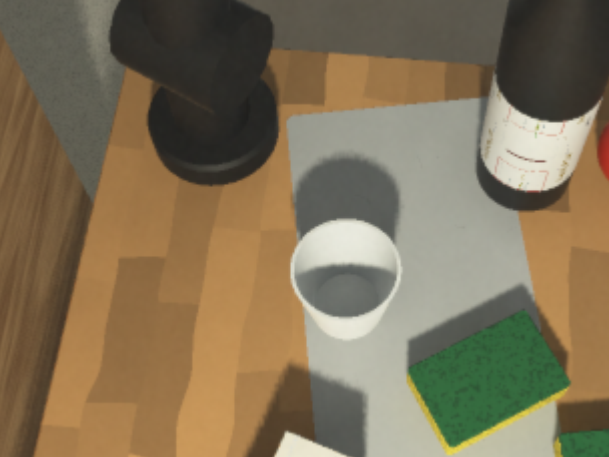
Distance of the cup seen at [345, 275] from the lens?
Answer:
88.8cm
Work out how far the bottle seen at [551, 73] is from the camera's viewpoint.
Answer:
71.4cm
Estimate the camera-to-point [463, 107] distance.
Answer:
96.1cm
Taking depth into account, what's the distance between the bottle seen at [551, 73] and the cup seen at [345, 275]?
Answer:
27.1cm
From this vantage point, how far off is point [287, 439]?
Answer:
75.9cm
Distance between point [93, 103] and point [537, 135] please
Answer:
125.9cm
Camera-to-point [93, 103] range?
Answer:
190.0cm
